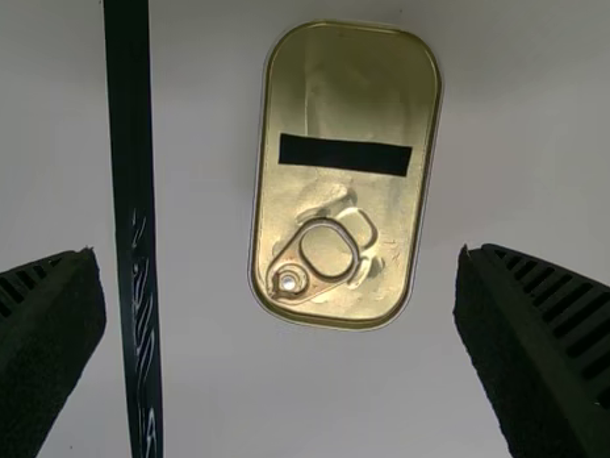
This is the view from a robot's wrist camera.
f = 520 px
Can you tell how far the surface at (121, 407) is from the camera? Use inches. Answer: 9.9 inches
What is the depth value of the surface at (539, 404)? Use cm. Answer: 7.4 centimetres
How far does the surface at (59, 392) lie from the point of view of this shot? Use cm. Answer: 9.7 centimetres
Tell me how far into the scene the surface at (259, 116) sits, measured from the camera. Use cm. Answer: 21.5 centimetres
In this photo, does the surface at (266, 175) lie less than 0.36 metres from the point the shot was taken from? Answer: Yep
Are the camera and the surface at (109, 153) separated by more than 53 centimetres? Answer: Nope
